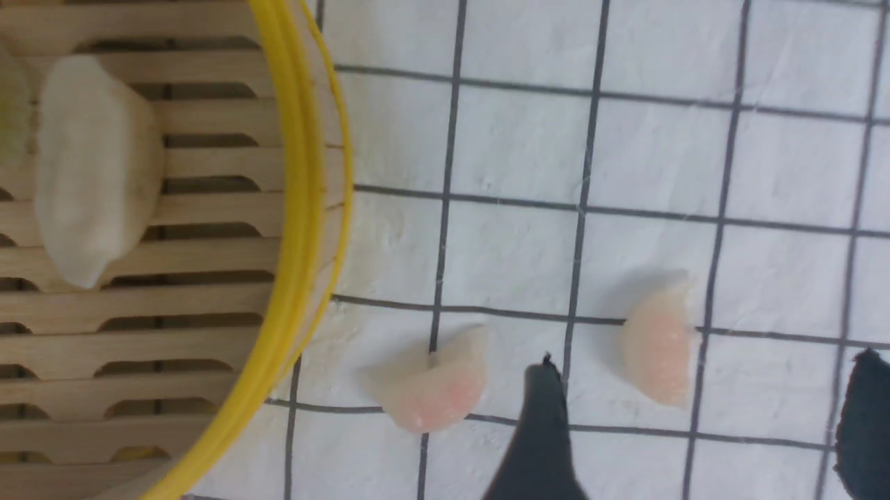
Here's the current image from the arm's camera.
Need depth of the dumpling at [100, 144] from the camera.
The camera is 17.0 centimetres from the dumpling at [100, 144].
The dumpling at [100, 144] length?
I make the dumpling at [100, 144] about 6.0 centimetres.
